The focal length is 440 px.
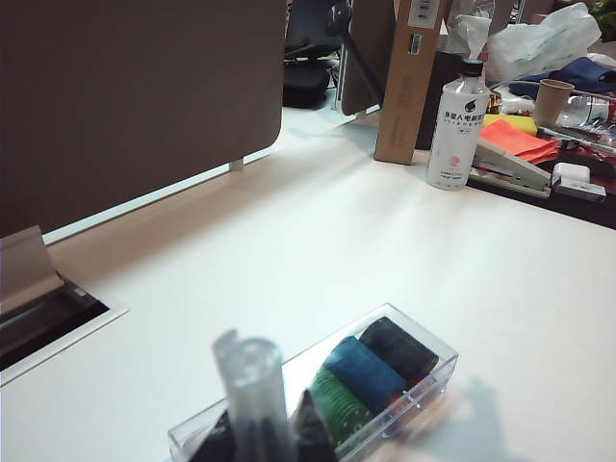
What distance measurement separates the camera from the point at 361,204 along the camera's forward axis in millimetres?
631

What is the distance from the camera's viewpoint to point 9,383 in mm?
336

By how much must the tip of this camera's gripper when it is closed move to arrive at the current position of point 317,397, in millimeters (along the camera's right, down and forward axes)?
(10, 77, 210)

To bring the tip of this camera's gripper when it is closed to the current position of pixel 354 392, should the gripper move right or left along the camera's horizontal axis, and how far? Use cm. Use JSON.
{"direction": "right", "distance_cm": 3.7}

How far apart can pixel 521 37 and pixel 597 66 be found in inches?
11.32

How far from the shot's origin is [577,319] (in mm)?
451

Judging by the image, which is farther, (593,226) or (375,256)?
(593,226)

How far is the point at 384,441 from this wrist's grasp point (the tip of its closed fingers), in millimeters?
258

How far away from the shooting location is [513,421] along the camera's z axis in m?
0.341

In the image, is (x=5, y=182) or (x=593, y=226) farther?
(x=593, y=226)

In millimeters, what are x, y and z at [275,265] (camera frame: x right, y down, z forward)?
(-46, 37, 491)

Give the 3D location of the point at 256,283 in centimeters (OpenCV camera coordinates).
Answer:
(-6.3, 5.4, 46.1)

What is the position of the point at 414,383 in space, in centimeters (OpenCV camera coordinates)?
(7.3, 11.2, 32.5)

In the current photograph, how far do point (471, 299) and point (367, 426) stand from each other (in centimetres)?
22.5

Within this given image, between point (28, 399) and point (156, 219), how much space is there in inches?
10.55

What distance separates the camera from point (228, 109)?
0.622 m

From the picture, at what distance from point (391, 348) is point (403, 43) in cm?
51.1

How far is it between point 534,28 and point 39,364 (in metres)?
1.515

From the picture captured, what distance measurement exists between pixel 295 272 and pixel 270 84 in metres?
0.340

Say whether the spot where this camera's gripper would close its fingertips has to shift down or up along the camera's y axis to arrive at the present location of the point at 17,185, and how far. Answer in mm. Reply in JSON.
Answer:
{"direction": "up", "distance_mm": 83}

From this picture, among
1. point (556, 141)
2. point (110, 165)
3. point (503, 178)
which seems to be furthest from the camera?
point (556, 141)

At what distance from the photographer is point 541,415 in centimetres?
34.8

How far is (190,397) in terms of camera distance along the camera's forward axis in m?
0.338

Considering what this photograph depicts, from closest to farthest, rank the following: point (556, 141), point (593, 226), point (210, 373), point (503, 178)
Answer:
1. point (210, 373)
2. point (593, 226)
3. point (503, 178)
4. point (556, 141)

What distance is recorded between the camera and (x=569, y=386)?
375mm

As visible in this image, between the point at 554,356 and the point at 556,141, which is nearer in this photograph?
the point at 554,356

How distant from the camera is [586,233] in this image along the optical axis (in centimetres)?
60.5
